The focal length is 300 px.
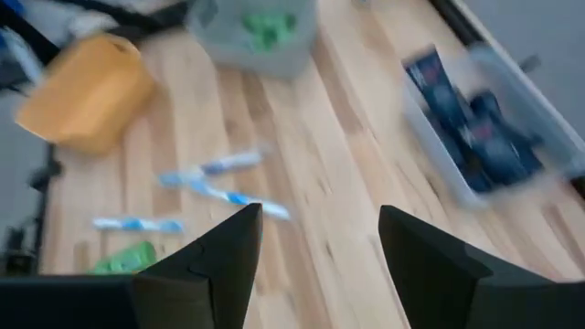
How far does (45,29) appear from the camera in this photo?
609 mm

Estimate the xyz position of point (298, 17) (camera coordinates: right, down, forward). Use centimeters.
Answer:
(0.9, -26.2, 51.7)

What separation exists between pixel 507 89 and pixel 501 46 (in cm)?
13.6

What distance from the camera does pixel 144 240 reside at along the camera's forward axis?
0.405m

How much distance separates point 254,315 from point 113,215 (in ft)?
0.893

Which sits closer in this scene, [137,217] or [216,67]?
[137,217]

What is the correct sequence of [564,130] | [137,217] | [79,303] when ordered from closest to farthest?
[79,303] → [564,130] → [137,217]

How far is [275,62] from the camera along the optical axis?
469 mm

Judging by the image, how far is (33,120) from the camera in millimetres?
481

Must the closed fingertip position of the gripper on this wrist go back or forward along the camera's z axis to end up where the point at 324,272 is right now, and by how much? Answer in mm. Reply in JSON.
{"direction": "forward", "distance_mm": 255}

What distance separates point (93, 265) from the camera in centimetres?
42.5

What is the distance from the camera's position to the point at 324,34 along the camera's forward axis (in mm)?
536

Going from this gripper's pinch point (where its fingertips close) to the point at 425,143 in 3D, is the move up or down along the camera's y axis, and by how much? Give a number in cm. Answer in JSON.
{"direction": "up", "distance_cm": 5.0}

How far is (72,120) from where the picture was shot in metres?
0.549

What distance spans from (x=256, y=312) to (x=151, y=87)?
0.430 m

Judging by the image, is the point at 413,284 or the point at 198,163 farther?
the point at 198,163

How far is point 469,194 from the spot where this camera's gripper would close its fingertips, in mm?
273

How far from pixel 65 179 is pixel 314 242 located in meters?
0.445

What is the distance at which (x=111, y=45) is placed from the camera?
1.755 ft

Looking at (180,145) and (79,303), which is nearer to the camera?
(79,303)

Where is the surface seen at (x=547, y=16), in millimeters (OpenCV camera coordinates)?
(411, -242, 472)

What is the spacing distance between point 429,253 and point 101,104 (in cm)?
65.0

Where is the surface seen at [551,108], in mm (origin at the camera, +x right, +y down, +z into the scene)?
(289, -65, 326)

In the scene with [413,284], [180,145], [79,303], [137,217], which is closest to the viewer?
[79,303]

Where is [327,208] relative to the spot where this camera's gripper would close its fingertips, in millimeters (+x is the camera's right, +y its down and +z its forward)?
(36, 38, 288)

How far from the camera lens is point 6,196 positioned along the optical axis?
1.683ft

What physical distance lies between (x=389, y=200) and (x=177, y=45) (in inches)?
20.22
